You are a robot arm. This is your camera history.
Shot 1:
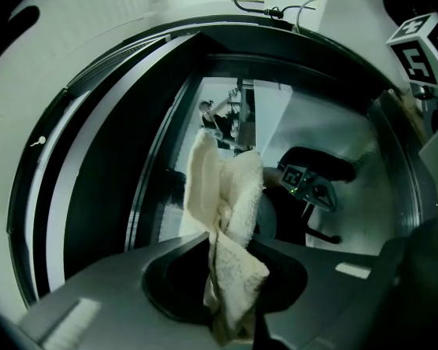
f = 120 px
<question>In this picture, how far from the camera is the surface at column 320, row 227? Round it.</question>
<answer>Approx. 73 cm.</answer>
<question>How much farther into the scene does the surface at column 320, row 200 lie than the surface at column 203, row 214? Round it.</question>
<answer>Approx. 18 cm.</answer>
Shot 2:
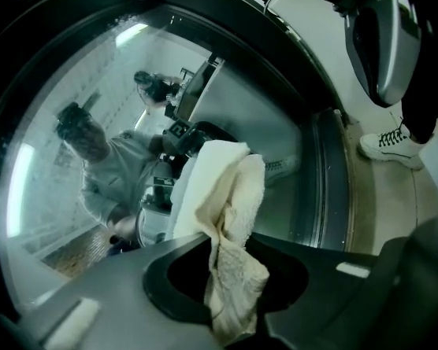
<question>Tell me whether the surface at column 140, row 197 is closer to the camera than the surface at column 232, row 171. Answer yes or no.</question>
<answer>No.</answer>
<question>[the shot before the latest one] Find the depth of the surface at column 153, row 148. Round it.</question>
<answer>Approx. 17 cm.</answer>
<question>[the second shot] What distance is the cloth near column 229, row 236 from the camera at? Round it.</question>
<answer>Approx. 8 cm.</answer>
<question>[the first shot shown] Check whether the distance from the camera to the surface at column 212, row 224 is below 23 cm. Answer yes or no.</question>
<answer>Yes.</answer>
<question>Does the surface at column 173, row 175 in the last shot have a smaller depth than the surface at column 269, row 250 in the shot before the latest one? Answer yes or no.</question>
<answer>No.</answer>
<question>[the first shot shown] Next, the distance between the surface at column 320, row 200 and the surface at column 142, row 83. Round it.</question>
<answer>Approx. 47 cm.</answer>
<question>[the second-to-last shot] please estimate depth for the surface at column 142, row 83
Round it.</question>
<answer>Approx. 12 cm.</answer>
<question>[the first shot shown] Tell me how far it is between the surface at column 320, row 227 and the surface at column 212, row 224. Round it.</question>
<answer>Approx. 111 cm.</answer>
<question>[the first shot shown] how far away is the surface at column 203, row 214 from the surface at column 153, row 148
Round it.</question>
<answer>Approx. 14 cm.</answer>
